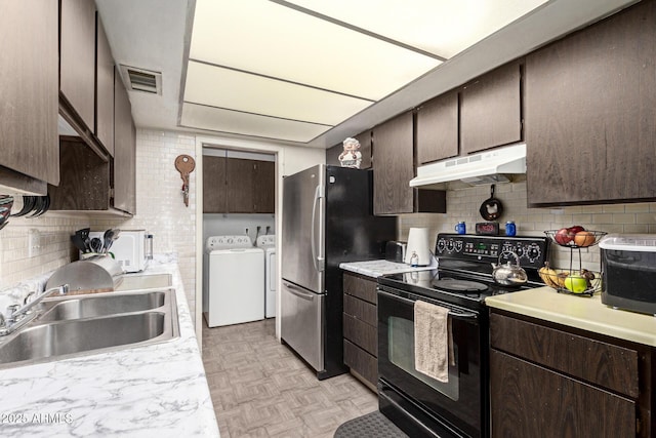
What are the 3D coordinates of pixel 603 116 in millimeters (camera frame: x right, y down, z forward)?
(1140, -424, 1328)

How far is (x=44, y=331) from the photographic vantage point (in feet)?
3.69

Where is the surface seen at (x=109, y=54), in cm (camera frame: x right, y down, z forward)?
(-103, -77, 151)

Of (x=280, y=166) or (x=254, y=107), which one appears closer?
(x=254, y=107)

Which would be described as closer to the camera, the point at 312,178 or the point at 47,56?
the point at 47,56

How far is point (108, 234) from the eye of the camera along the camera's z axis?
218cm

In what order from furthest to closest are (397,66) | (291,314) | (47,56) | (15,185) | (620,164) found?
1. (291,314)
2. (397,66)
3. (620,164)
4. (47,56)
5. (15,185)

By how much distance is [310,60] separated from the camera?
1.65 meters

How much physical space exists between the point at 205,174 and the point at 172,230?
4.71ft

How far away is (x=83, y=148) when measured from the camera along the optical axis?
4.87 ft

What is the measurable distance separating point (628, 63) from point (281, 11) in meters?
1.38

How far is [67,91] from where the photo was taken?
2.86ft

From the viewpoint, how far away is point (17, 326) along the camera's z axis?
3.54 feet

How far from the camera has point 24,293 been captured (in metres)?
1.29

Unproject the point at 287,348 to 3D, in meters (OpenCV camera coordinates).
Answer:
(-0.40, 1.28, 3.18)

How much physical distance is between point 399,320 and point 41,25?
6.25 ft

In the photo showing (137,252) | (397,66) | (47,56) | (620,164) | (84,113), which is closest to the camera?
(47,56)

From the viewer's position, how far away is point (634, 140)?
124 cm

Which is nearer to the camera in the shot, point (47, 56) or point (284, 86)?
point (47, 56)

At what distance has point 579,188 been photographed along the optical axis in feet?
4.63

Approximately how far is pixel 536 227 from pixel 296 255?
185cm

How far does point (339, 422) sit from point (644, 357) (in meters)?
1.60

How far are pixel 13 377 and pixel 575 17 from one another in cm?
221
